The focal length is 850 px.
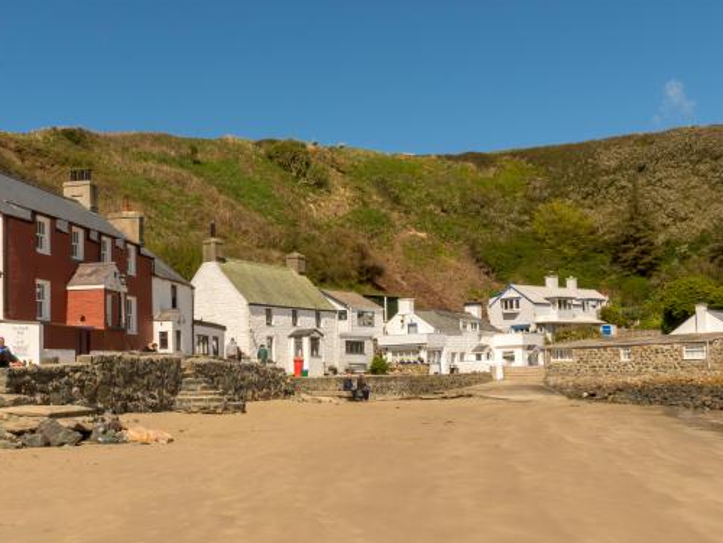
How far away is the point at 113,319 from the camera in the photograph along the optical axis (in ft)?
108

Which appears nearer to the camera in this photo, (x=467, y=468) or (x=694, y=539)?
(x=694, y=539)

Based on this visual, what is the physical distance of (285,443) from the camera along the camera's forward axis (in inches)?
708

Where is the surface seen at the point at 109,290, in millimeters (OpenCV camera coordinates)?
(-9752, 728, 32135)

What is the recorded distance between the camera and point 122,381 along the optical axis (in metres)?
24.9

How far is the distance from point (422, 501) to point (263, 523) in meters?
2.43

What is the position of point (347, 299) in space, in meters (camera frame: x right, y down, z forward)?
(-1.06, 2.00, 61.19)

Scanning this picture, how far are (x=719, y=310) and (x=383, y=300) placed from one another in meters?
25.8

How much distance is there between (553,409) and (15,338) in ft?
74.2

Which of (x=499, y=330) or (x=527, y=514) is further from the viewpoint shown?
(x=499, y=330)

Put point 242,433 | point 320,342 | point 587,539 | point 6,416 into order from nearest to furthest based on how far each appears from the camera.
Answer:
point 587,539 → point 6,416 → point 242,433 → point 320,342

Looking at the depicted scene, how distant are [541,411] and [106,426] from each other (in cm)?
2199

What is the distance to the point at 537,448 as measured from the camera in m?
18.0

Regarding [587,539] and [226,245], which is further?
[226,245]

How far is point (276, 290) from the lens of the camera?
2131 inches

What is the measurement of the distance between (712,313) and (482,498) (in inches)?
1770

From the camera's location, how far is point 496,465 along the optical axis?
14442 millimetres

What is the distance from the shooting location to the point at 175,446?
1645 cm

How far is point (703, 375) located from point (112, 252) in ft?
105

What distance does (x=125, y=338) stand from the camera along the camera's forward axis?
34.1 m

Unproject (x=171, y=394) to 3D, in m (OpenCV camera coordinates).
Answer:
(-6.35, 4.11, 27.85)

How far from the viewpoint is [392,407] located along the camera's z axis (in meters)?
35.3

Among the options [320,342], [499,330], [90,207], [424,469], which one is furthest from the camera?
[499,330]
